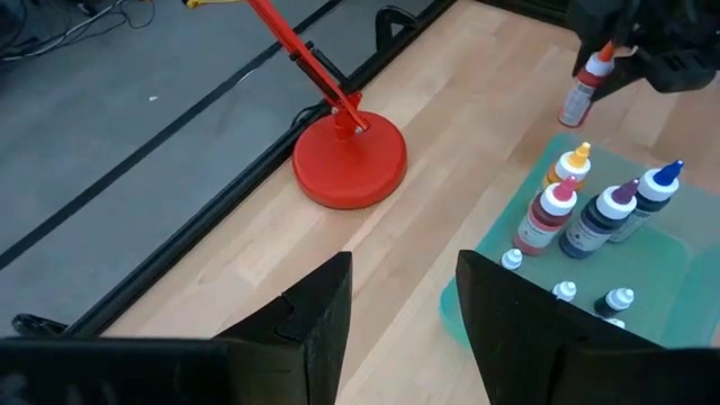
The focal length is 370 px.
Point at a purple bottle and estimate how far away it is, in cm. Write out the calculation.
Position in the image: (605, 213)
Endpoints: (588, 203), (614, 230)
Apparent size = √((614 - 588)² + (230 - 203)²) = 37 px
True size ≈ 3.3 cm
Distance from the camera = focal length · true size / apparent size = 370 · 3.3 / 37 = 33.0 cm
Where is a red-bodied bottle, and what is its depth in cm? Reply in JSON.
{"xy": [548, 215], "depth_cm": 33.8}
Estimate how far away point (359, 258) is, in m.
0.41
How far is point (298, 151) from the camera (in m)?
0.47
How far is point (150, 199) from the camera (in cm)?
156.7
